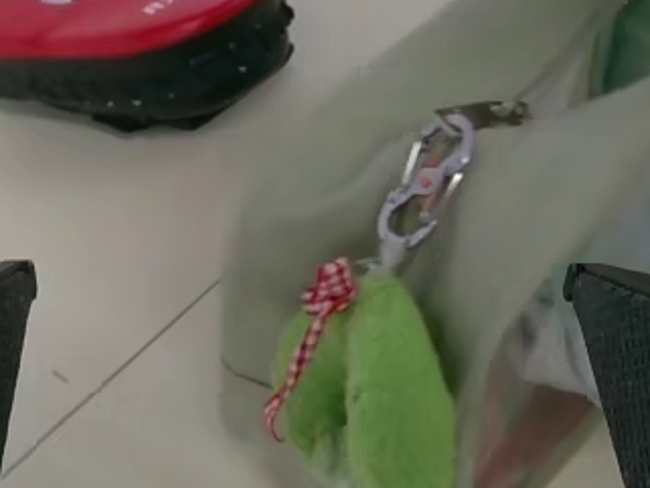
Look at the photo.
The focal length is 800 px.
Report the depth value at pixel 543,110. I'd estimate 24.3 centimetres.
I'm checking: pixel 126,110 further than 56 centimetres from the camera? No
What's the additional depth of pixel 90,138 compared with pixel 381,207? Close to 22.7 centimetres.
